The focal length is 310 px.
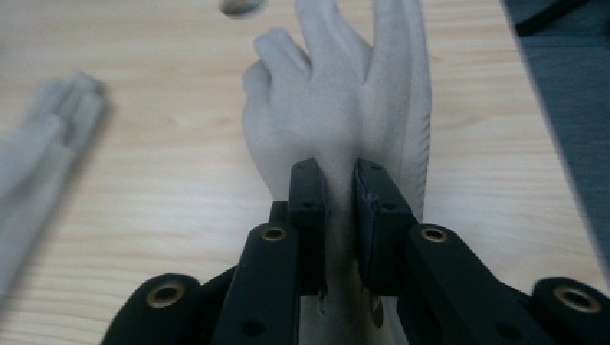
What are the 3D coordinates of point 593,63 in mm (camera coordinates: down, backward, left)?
(-333, -957, -889)

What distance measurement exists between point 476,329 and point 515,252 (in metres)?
0.153

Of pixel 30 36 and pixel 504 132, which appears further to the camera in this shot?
pixel 30 36

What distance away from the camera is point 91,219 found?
21.6cm

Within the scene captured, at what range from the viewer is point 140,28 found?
0.335 metres

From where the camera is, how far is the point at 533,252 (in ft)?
0.549

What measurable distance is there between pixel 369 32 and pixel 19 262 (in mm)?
320

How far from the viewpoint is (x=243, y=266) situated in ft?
0.197

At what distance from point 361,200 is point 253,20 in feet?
0.934

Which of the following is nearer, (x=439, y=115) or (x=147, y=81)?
(x=439, y=115)

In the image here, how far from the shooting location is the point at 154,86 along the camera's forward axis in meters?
0.281

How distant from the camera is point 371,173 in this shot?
0.094 meters

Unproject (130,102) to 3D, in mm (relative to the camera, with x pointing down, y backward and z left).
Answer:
(-61, -274, 153)

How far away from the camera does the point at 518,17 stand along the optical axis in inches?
43.71

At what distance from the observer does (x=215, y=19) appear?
0.325 meters

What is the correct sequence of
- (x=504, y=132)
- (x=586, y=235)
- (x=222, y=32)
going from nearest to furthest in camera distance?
(x=586, y=235) → (x=504, y=132) → (x=222, y=32)

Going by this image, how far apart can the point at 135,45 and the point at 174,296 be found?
0.338m
